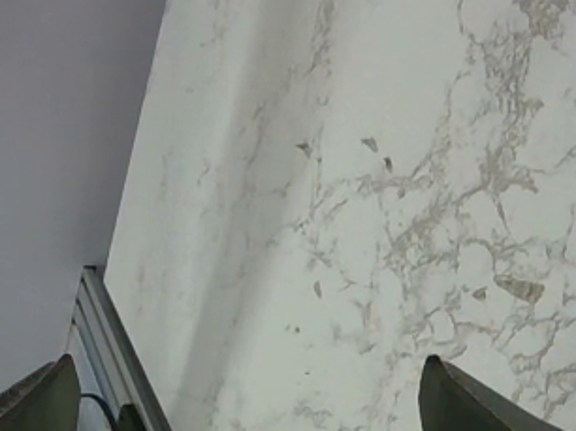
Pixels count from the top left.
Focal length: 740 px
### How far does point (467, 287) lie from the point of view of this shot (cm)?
around 33.3 centimetres

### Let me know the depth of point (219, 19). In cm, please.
around 57.2 centimetres

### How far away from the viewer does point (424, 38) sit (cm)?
around 37.1 centimetres

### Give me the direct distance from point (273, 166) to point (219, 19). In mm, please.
around 151 millimetres

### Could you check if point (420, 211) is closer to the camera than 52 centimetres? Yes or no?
yes

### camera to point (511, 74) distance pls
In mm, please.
around 322 millimetres

